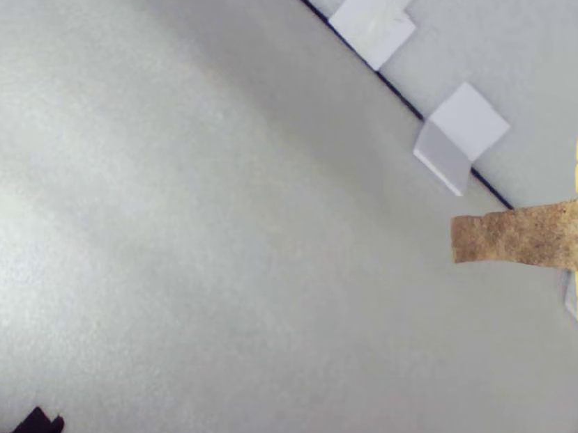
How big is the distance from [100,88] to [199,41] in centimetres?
10.1

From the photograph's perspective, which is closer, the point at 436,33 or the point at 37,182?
the point at 37,182

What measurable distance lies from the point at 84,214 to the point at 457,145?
1.302 feet

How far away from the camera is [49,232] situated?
1.459 feet

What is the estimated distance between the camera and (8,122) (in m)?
0.43

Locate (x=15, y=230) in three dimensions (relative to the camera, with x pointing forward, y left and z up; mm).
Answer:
(439, 226, -12)

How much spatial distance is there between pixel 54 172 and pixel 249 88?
0.19m

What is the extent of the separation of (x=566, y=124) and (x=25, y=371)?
59.3 centimetres

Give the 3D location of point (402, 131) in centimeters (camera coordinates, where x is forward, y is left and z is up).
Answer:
(56.7, -12.3, 9.2)

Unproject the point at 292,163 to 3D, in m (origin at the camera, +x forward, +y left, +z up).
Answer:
(0.508, -0.003, 0.051)

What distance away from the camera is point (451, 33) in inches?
21.88

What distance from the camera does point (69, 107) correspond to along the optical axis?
1.464ft

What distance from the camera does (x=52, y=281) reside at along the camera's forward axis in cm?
44.6

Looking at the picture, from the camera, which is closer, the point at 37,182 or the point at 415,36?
the point at 37,182

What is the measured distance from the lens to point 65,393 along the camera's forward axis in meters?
0.45

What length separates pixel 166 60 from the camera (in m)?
0.48

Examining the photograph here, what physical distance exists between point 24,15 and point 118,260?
0.698ft

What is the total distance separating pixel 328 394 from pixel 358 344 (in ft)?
0.18

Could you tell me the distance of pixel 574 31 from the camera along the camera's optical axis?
1.809 ft

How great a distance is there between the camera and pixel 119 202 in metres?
0.46

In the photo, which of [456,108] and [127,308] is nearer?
[127,308]
